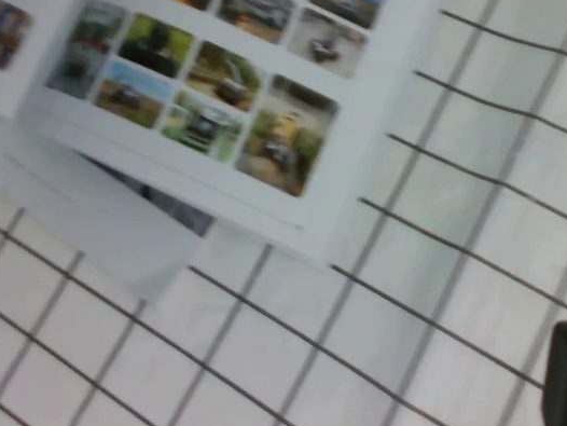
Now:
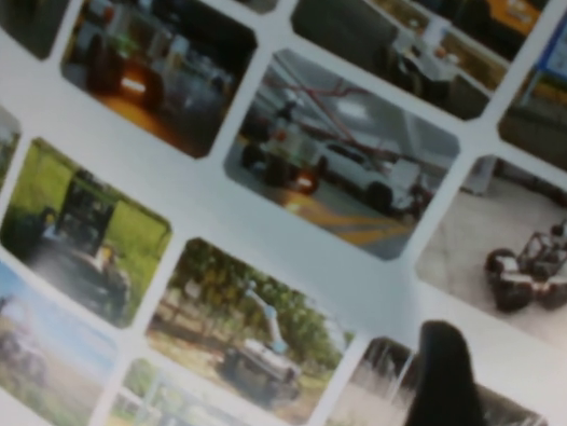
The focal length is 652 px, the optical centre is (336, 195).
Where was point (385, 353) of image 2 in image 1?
[278, 80]
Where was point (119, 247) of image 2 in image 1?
[173, 48]
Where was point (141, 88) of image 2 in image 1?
out of view
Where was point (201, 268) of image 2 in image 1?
[207, 52]
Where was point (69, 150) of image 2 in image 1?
[148, 15]
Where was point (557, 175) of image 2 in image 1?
[331, 13]
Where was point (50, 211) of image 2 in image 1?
[137, 39]
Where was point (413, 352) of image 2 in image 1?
[285, 79]
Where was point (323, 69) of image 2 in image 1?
out of view
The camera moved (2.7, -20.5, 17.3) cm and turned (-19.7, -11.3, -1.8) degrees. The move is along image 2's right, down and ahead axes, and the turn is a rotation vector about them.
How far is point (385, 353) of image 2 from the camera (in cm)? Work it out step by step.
In image 1: (278, 80)
Lens distortion: small
Corrected for the turn = (278, 80) rotated by (19.7, 11.3, 1.8) degrees = (417, -178)
Parallax in y = -178 - 353 = -531 px
Pixels from centre = -178 - 195 = -373 px
Depth = (focal length * move down - pixels from centre * move ahead) / parallax = (652 * (-20.5) - (-373) * 17.3) / (-531) = (-13366 - (-6452.9)) / (-531) = -6913.1 / (-531) = 13.0 cm
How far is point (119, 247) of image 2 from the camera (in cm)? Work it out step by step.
In image 1: (173, 48)
Lens distortion: small
Corrected for the turn = (173, 48) rotated by (19.7, 11.3, 1.8) degrees = (301, -214)
Parallax in y = -214 - 247 = -461 px
Pixels from centre = -214 - 195 = -409 px
Depth = (focal length * move down - pixels from centre * move ahead) / parallax = (652 * (-20.5) - (-409) * 17.3) / (-461) = (-13366 - (-7075.7)) / (-461) = -6290.3 / (-461) = 13.6 cm
